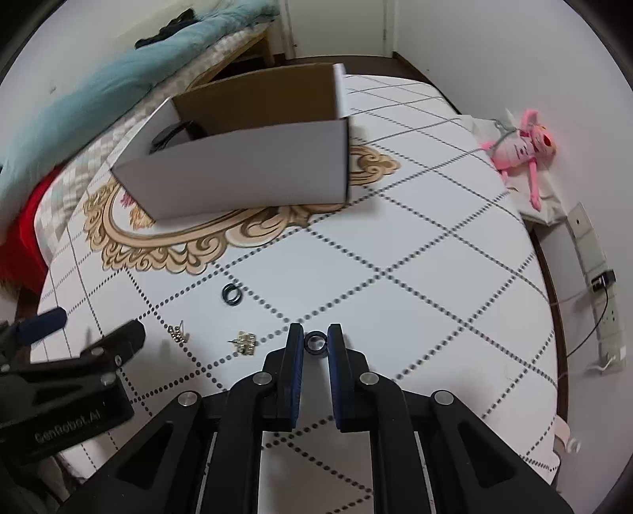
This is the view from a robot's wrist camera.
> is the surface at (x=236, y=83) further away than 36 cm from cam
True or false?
false
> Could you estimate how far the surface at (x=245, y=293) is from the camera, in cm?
14.6 cm
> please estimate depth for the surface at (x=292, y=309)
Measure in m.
0.140 m
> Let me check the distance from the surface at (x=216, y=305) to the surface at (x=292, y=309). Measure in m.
0.050 m
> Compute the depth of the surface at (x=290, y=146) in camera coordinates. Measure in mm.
125 mm
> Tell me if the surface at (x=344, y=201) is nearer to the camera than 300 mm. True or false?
true
